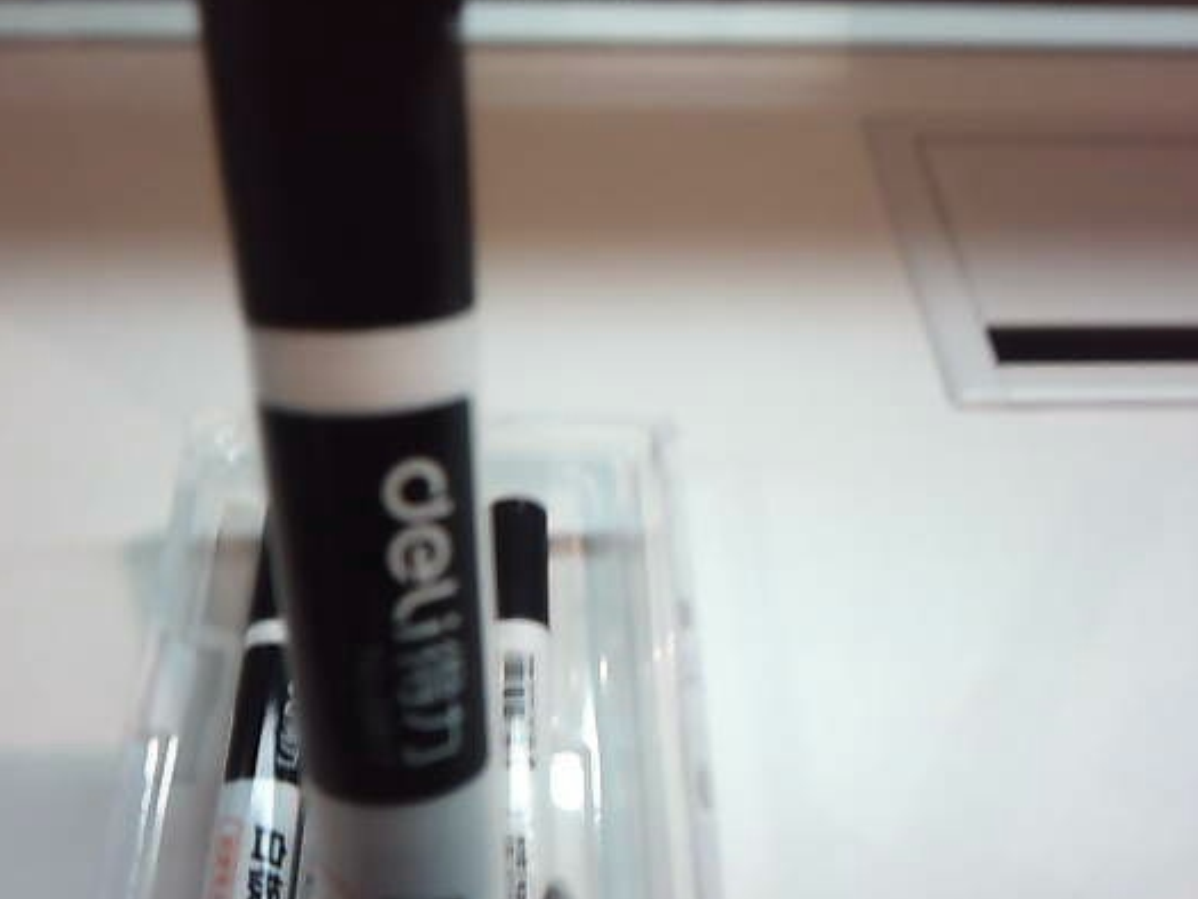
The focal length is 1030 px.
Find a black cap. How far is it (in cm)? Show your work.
Position in the image: (334, 60)
Edges: (222, 150), (466, 139)
Size in pixels = √((466 - 222)² + (150 - 139)²) = 244 px
Physical size ≈ 1.3 cm
Depth = focal length × physical size / size in pixels = 1030 × 1.3 / 244 = 5.5 cm
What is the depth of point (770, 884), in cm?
19.9
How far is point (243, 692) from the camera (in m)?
0.198
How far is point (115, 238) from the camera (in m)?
0.287
